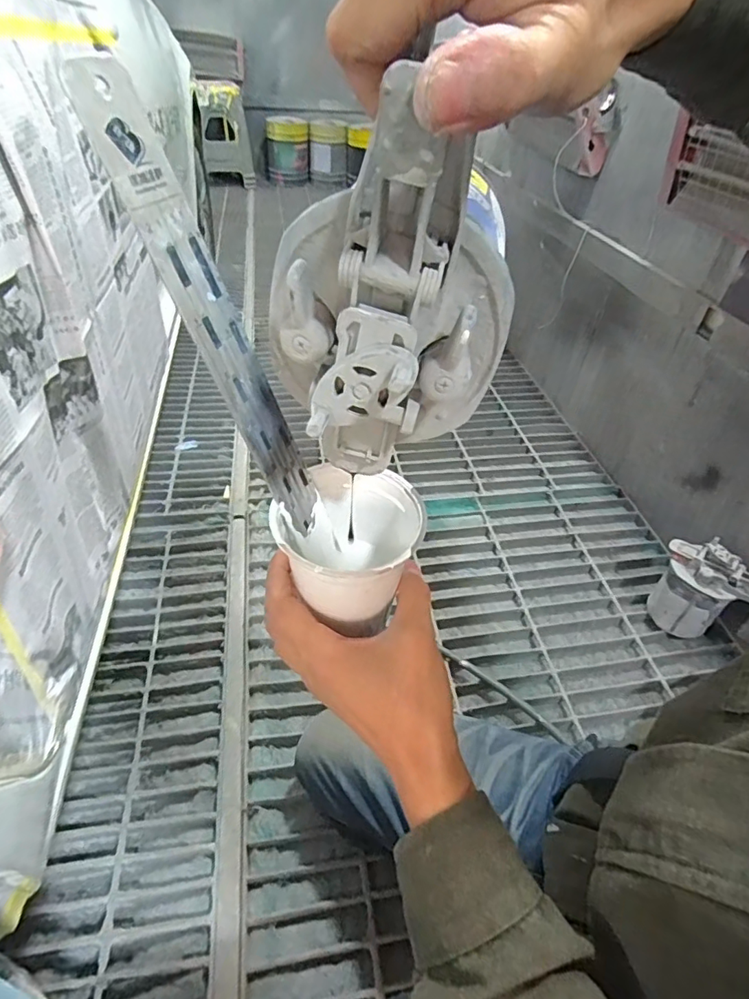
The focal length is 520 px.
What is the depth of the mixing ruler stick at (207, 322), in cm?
25.3
